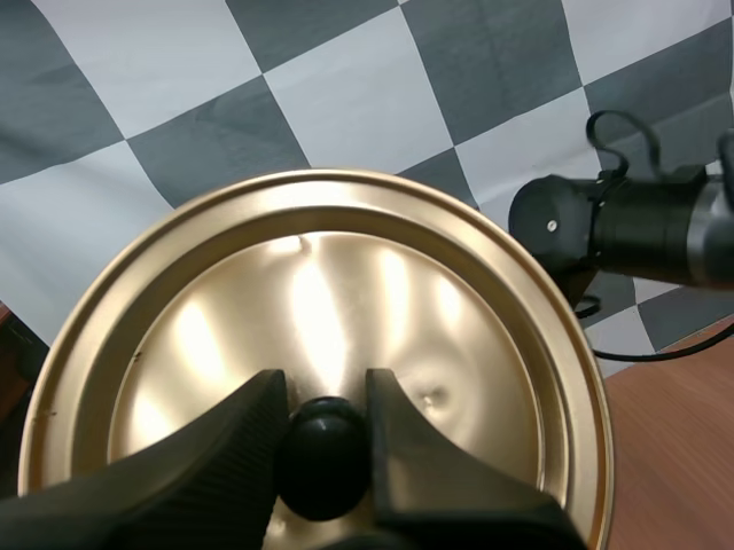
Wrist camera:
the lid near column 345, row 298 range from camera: 14.9 centimeters
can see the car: no
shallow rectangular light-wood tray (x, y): can't see any shallow rectangular light-wood tray
